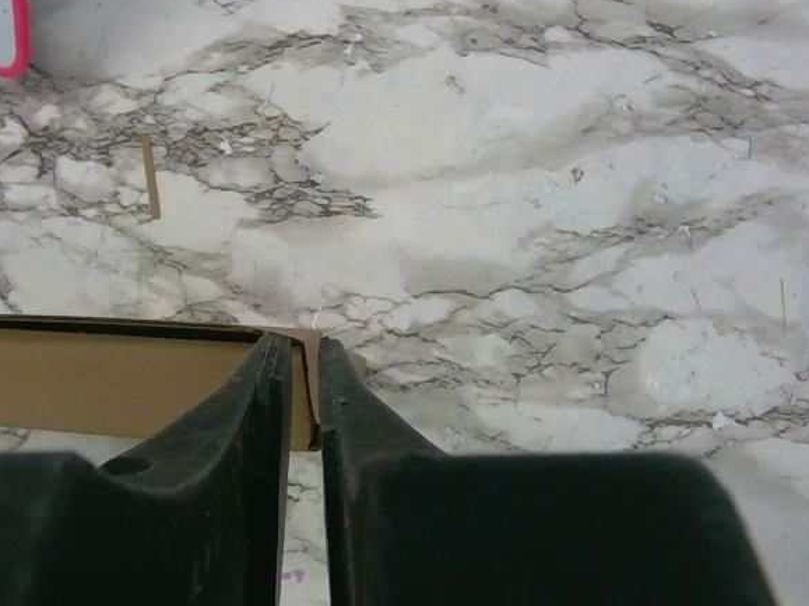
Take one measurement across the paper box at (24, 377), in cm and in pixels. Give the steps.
True size ≈ 3.4 cm
Opposite edges: (21, 428), (28, 316)
Size in pixels = √((28 - 21)² + (428 - 316)²) = 112 px
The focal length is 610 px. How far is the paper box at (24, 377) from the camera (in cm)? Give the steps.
Depth = focal length × true size / size in pixels = 610 × 3.4 / 112 = 18.5 cm
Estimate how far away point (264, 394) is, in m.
0.107
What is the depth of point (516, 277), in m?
0.301
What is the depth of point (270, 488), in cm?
10.7
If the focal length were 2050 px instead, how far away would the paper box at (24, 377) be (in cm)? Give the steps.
Depth = focal length × true size / size in pixels = 2050 × 3.4 / 112 = 62.2 cm
